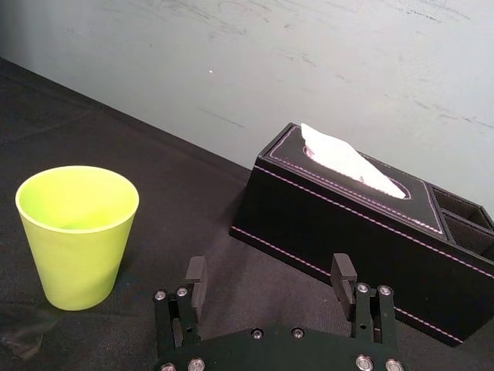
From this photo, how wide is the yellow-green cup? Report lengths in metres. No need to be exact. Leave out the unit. 0.06
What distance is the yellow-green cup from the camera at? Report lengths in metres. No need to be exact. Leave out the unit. 0.15
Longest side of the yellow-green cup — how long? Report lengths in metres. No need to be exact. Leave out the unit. 0.09
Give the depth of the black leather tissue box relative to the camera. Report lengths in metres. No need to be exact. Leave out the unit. 0.26
